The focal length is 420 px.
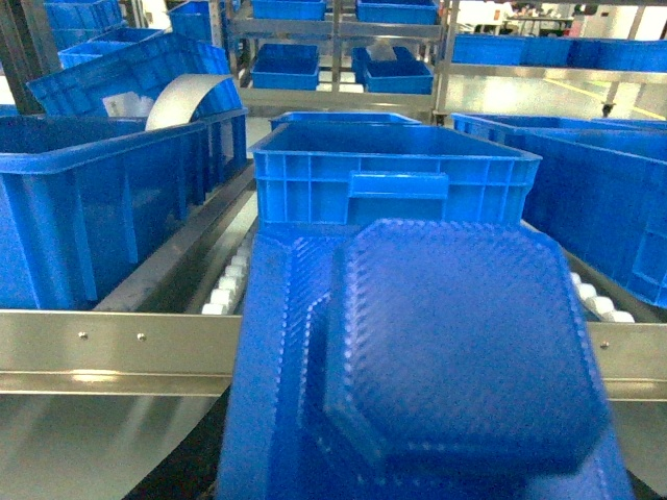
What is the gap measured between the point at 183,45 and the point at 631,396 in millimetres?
931

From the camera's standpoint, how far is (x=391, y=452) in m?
0.060

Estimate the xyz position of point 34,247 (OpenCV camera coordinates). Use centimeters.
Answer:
(-27.9, -1.1, 37.8)

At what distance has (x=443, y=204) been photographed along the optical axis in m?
0.478

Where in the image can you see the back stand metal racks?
(339, 53)

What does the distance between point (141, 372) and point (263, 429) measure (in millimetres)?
427

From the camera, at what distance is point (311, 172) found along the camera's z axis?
17.88 inches

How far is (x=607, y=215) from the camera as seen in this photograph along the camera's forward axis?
0.567m

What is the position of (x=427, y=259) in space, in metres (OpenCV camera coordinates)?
(0.015, 0.000, 0.074)

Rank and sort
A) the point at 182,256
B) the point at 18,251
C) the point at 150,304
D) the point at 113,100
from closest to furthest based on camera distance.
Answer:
the point at 18,251
the point at 150,304
the point at 182,256
the point at 113,100

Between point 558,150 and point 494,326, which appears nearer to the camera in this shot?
point 494,326

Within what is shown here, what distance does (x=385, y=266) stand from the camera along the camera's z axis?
72 mm

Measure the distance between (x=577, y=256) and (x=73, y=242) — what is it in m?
0.651

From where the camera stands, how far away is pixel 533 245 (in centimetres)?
7.5

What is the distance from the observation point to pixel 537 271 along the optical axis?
0.242 feet

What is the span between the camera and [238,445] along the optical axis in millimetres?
68

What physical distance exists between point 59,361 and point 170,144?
34.9cm

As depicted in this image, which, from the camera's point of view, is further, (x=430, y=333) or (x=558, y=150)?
(x=558, y=150)
